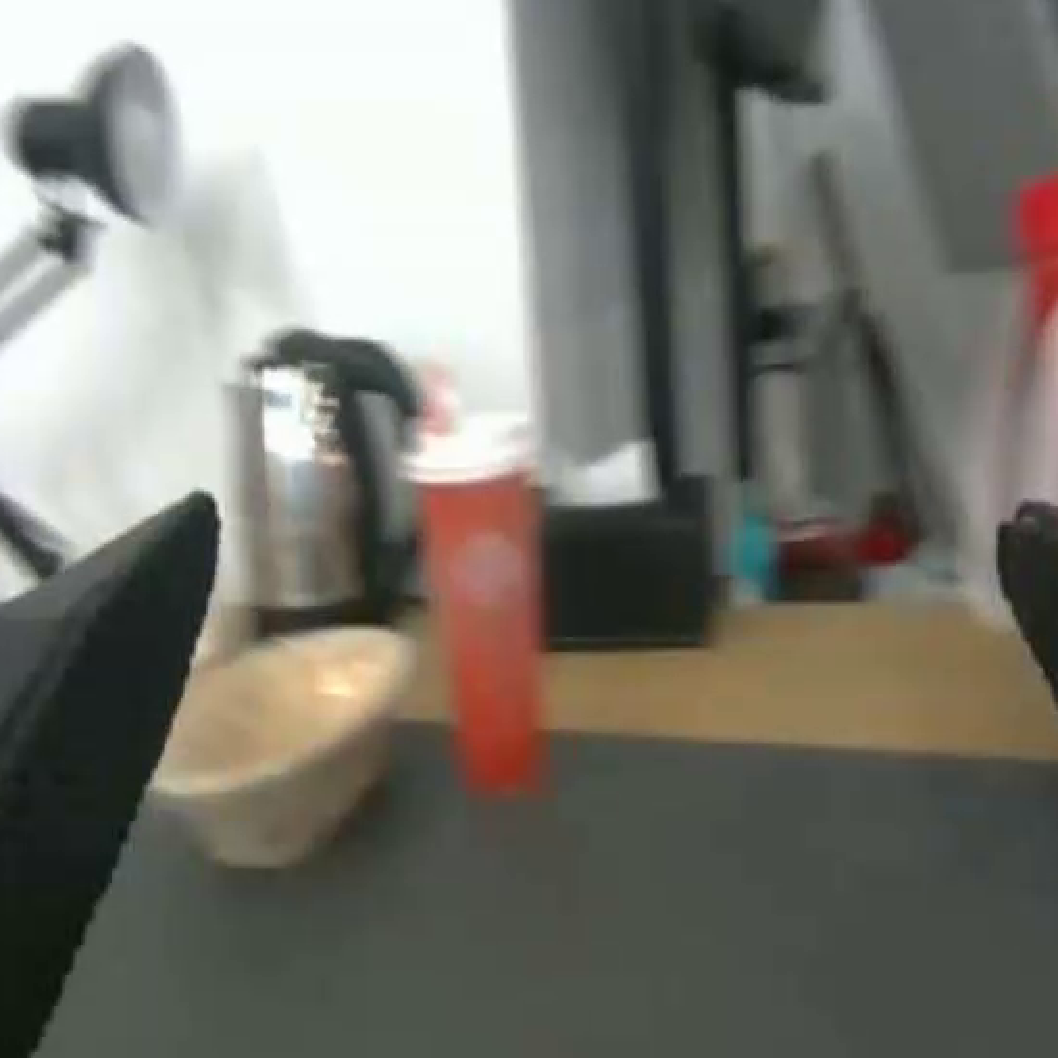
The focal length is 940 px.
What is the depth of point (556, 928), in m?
0.510
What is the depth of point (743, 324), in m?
1.524
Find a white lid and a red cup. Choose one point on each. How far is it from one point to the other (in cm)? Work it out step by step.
White lid: pixel (491, 445), depth ≈ 60.3 cm
Red cup: pixel (479, 503), depth ≈ 59.6 cm
Offset in the image plane ≈ 2.9 cm
Depth offset = 60.3 - 59.6 = 0.7 cm
Straight-line distance = √(offset in the image plane² + depth offset²) = √(2.9² + 0.7²) = 3.0 cm
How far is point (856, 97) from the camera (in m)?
2.930
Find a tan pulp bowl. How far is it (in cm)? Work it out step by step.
Location: (241, 718)
Edges: (236, 864), (321, 631)
Size in the image = √((321 - 236)² + (864 - 631)²) = 248 px
True size ≈ 17.1 cm
Distance = focal length · true size / size in the image = 940 · 17.1 / 248 = 64.8 cm
